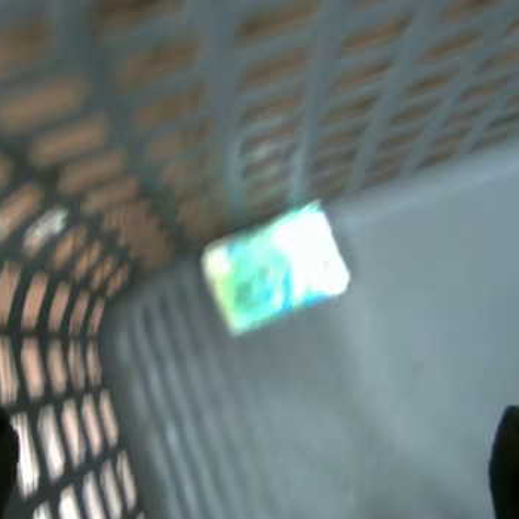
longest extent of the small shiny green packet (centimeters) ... 7.8
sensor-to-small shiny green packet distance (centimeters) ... 28.2
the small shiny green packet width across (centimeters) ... 5.1
